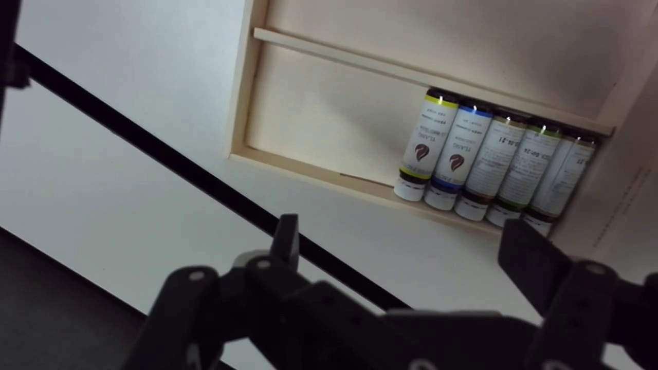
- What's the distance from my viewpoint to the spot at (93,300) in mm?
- Looks like 381 millimetres.
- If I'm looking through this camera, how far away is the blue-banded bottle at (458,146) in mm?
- Looks like 261 millimetres.
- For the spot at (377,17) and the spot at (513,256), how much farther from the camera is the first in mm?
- Something like 109 millimetres.
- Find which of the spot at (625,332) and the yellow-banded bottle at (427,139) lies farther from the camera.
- The yellow-banded bottle at (427,139) is deeper.
